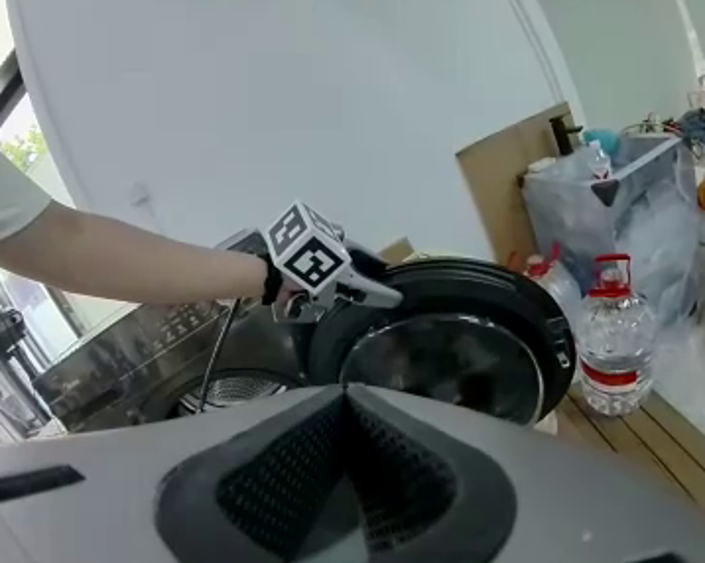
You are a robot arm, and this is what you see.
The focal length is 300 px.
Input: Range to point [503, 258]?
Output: 53.4 inches.
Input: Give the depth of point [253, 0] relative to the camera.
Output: 35.0 inches.
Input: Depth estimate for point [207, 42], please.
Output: 37.4 inches.
